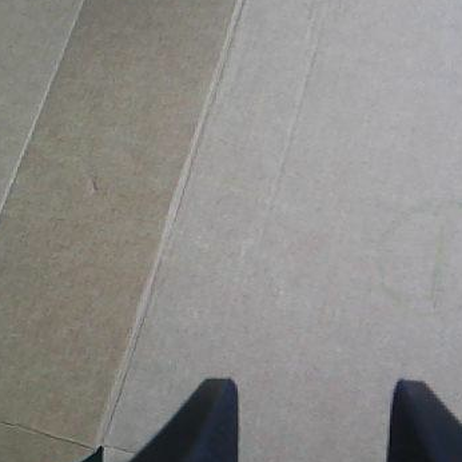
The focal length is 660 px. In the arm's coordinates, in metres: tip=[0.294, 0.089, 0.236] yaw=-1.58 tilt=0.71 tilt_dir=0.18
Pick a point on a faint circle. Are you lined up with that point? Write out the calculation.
Faint circle: at (434, 257)
Going straight down, the gripper lands at: (365, 459)
Offset right in the picture ≈ 0.032 m
Offset up in the picture ≈ 0.085 m
Picture right, in the arm's axes = (cos(yaw), sin(yaw)) = (cos(-1.58), sin(-1.58)) = (-0.009, -1.000)
Picture up, in the arm's axes = (-sin(yaw), cos(yaw)) = (1.000, -0.009)
Move = offset right × picture right + offset up × picture up = 0.032 × (-0.009, -1.000) + 0.085 × (1.000, -0.009) = (0.085, -0.033) m
Goal = tip + move = (0.294, 0.089) + (0.085, -0.033) = (0.379, 0.056) m
Length of the move = √(0.085² + (-0.033)²) = 0.091 m
Lined up (within 0.02 m)? 0.091 ≥ 0.02, so no
